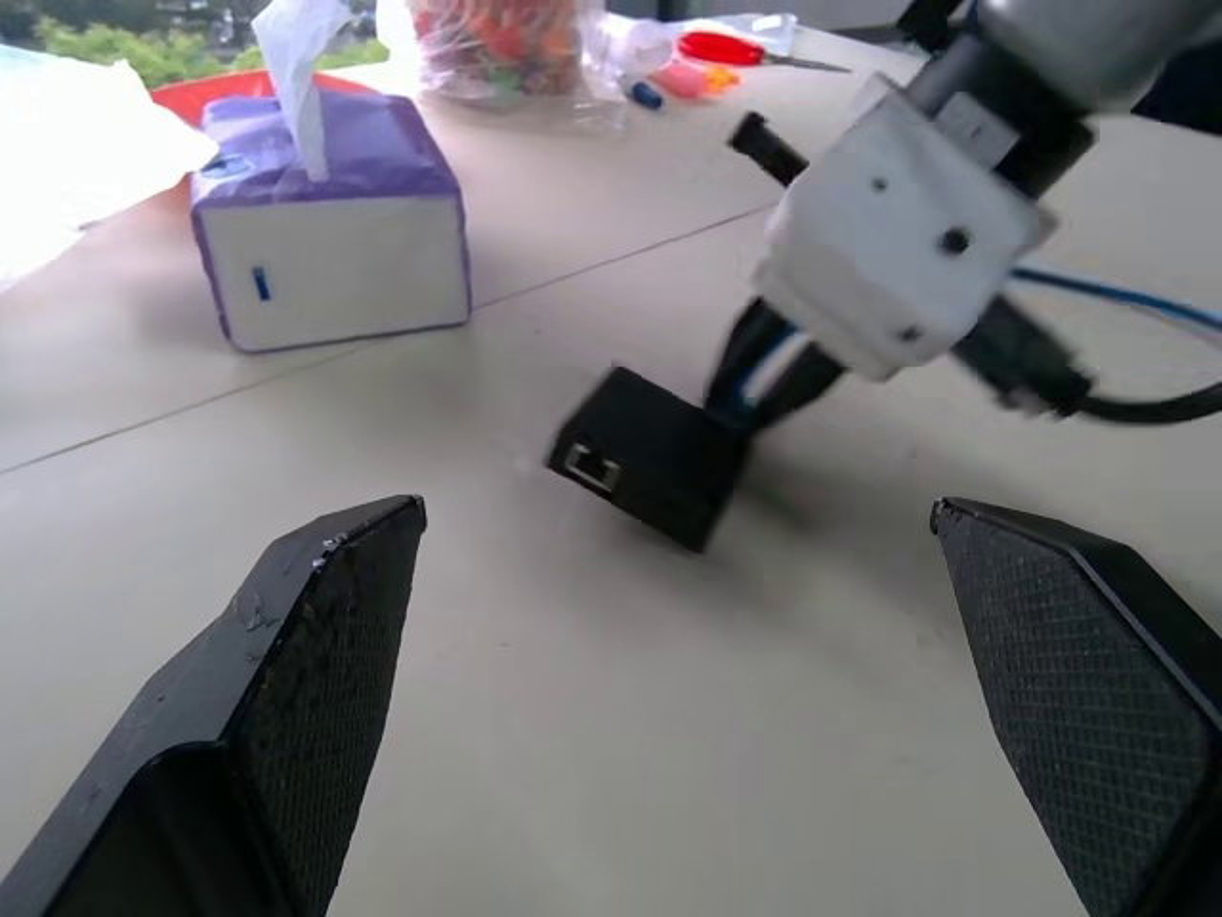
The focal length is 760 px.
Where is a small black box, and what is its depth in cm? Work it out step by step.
Position in the image: (638, 447)
Edges: (578, 412), (728, 498)
Span in the image = sqrt((728 - 578)^2 + (498 - 412)^2) = 173 px
True span: about 5.2 cm
Depth = focal length * true span / span in the image = 760 * 5.2 / 173 = 22.8 cm
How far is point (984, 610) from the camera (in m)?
0.090
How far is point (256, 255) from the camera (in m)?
0.274
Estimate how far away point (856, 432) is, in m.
0.278
